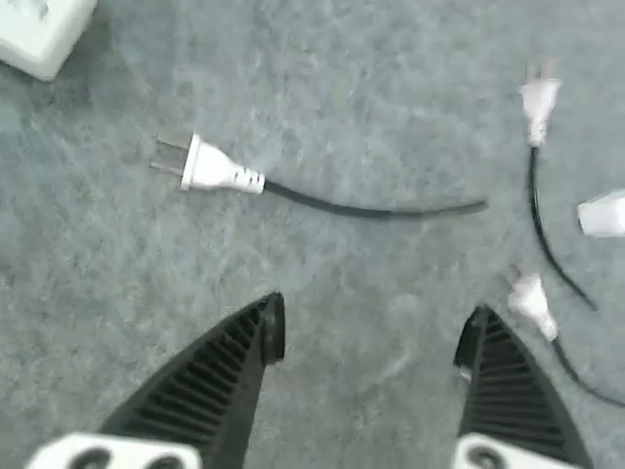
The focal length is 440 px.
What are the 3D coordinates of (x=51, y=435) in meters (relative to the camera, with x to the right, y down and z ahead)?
(-0.115, 0.085, 0.186)

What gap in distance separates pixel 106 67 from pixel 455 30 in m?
0.205

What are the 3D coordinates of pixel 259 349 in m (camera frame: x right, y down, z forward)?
(-0.016, 0.029, 0.111)

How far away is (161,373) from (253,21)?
0.197 meters

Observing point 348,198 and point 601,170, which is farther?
point 601,170

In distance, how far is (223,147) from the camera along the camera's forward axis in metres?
0.218

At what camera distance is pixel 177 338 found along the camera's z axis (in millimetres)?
206

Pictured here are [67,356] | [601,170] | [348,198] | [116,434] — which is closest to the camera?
[116,434]

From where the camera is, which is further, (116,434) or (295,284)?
(295,284)

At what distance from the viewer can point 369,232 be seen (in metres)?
0.247

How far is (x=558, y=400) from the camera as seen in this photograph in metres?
0.087

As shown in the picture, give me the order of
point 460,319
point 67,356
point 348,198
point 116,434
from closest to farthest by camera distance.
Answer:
1. point 116,434
2. point 67,356
3. point 348,198
4. point 460,319

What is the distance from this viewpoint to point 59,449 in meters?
0.069

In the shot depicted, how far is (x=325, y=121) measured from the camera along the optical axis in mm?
240

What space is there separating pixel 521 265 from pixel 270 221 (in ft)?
0.559

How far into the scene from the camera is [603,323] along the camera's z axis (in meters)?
0.312

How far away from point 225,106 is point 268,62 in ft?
0.114

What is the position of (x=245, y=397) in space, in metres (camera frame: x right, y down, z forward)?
(-0.017, 0.035, 0.096)

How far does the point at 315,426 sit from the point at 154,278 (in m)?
0.111

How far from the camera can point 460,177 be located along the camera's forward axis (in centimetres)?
27.3

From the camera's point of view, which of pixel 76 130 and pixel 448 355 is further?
pixel 448 355

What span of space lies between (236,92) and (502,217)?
0.593 ft

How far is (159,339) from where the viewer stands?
20.3cm
